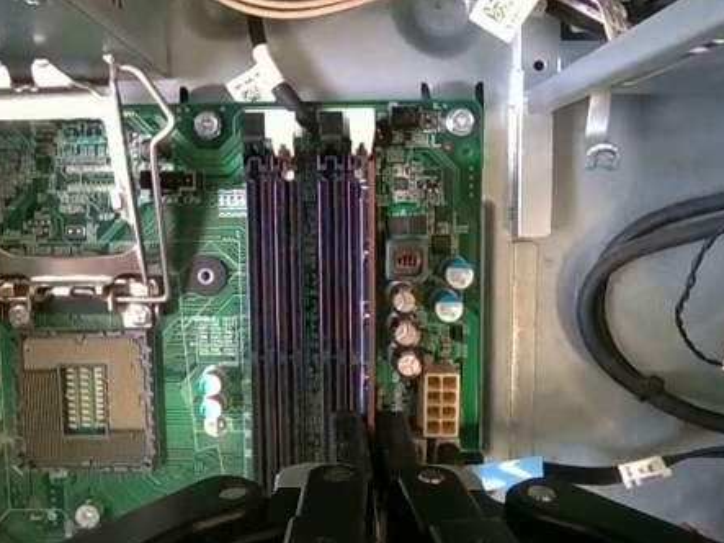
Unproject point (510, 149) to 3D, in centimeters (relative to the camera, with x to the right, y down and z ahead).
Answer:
(4.4, -3.6, 19.4)

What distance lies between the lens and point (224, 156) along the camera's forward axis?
183 mm

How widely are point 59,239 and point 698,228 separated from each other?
0.185 m

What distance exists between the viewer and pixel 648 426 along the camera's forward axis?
209 mm

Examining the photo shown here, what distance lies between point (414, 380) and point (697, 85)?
0.109 metres

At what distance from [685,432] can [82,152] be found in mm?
203

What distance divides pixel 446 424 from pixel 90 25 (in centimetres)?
13.5

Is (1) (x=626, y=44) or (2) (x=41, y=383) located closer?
(1) (x=626, y=44)

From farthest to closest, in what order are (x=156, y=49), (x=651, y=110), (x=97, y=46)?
(x=651, y=110), (x=156, y=49), (x=97, y=46)

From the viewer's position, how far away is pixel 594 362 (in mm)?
208

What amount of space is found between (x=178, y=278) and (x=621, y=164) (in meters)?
0.138

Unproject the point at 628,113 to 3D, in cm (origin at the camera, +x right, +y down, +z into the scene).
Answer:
(8.1, -4.8, 20.0)

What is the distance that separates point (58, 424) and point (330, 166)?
0.363ft

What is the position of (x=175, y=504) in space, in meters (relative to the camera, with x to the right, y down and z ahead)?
(-0.031, 0.039, 0.106)

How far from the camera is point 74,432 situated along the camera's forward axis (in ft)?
0.618

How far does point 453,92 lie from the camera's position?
19.3 centimetres

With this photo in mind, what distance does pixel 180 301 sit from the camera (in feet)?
0.612

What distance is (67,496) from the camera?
191 millimetres

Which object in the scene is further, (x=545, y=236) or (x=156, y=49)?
(x=545, y=236)

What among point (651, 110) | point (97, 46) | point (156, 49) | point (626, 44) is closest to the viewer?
point (626, 44)

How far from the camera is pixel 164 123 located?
0.181 m

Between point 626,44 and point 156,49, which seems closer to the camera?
point 626,44

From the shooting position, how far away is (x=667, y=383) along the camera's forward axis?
21.0 centimetres
